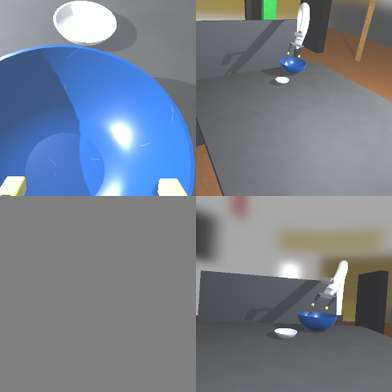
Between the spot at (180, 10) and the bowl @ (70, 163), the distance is 0.306 m.
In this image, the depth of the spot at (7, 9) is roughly 0.346 m.
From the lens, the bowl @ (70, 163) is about 0.223 m away.
